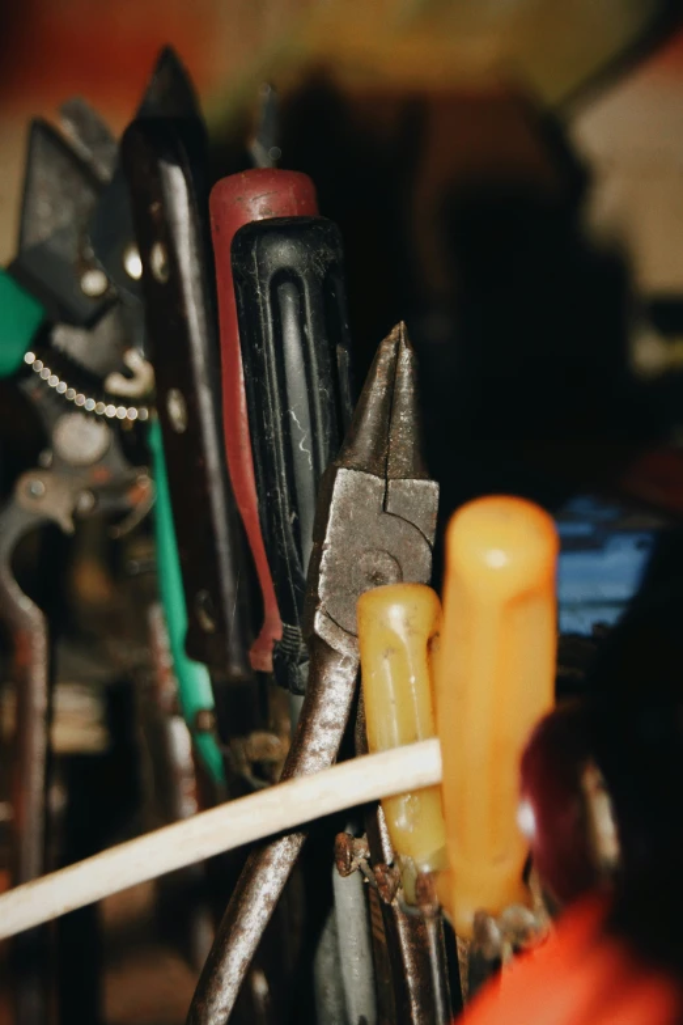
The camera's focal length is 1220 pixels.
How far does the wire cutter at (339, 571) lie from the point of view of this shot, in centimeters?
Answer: around 23.6 cm
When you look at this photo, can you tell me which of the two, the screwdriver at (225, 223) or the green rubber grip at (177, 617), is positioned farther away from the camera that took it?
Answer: the green rubber grip
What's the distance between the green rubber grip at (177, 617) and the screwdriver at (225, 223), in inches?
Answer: around 4.8 in
